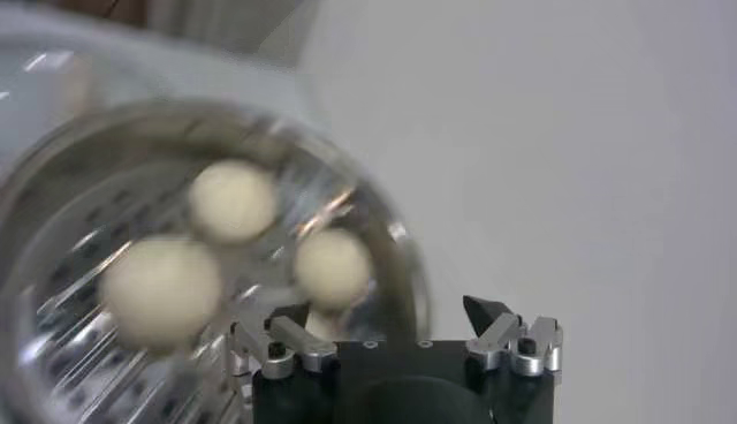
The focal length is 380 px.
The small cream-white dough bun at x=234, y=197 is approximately 2.9 inches in width.
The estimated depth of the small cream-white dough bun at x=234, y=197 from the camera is 12.7 inches.
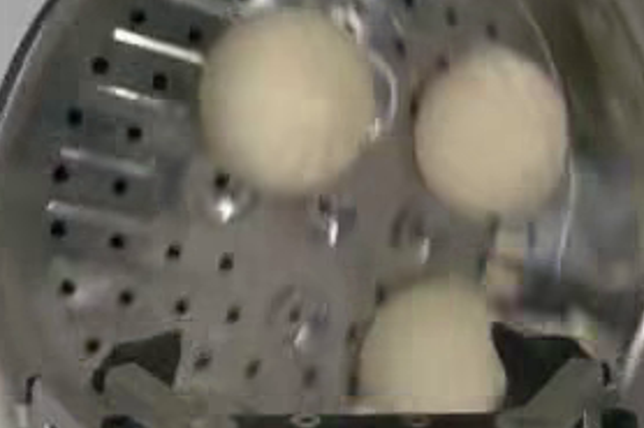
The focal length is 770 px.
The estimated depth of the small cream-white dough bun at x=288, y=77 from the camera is 11.4 inches.
